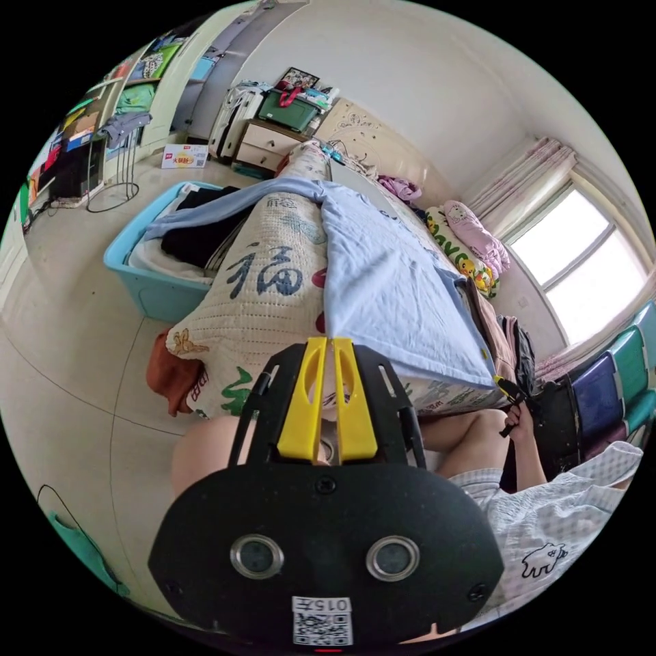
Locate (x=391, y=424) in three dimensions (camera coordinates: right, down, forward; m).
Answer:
(0.024, 0.035, 0.068)

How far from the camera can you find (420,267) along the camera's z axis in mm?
532

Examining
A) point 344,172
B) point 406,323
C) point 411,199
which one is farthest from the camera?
point 411,199

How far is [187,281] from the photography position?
0.361 metres

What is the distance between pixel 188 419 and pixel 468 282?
1115mm

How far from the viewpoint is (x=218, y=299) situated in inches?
7.64

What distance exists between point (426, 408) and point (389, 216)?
0.739m

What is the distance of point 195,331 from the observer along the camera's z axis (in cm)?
19.0

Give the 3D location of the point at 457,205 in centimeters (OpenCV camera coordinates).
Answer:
(124.2, -125.7, 137.3)

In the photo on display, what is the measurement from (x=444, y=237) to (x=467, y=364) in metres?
1.536

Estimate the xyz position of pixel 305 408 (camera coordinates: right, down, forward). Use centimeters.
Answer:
(-1.0, 3.1, 7.6)

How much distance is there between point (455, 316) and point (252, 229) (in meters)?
0.565

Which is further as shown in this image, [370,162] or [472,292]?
[370,162]

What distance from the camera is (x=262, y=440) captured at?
0.203 ft

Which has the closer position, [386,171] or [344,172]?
[344,172]

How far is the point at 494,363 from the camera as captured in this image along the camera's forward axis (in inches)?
19.61

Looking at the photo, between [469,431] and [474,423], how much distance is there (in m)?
0.039

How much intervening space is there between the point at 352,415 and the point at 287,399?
0.093ft

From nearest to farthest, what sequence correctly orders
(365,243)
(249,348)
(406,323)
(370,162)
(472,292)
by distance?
1. (249,348)
2. (406,323)
3. (365,243)
4. (472,292)
5. (370,162)

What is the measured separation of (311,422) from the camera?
70 millimetres

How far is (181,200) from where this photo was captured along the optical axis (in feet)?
1.541

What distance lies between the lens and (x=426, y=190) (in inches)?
72.01
